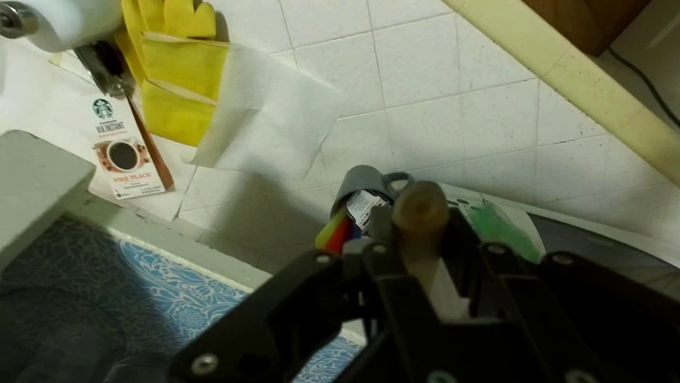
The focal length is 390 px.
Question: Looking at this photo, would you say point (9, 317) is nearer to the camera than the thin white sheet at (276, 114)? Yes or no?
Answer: Yes

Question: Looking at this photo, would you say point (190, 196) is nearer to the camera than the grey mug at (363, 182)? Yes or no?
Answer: No

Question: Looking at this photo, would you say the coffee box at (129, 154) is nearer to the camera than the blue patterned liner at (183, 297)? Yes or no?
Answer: No

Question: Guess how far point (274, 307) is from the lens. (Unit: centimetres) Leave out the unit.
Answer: 9.8

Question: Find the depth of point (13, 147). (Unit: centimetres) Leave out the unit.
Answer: 20.8

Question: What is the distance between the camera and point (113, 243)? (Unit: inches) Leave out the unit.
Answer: 9.3

